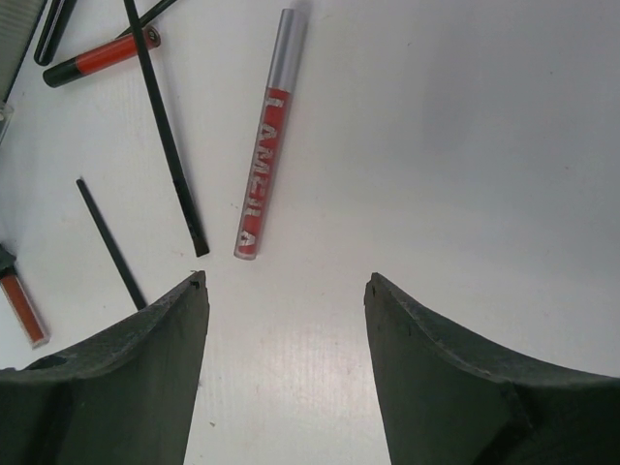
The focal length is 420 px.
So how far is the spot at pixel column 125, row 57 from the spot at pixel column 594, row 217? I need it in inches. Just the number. 10.8
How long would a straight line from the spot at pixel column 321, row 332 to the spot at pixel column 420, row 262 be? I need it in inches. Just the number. 2.6
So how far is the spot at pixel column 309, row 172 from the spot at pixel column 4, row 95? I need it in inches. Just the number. 11.1
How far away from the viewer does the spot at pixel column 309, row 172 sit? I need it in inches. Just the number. 8.8
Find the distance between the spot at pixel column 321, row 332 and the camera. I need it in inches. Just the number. 9.0
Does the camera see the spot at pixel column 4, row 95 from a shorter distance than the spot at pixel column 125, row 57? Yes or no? no
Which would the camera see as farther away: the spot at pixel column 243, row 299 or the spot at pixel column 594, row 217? spot at pixel column 243, row 299
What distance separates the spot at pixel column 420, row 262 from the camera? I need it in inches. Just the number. 8.0
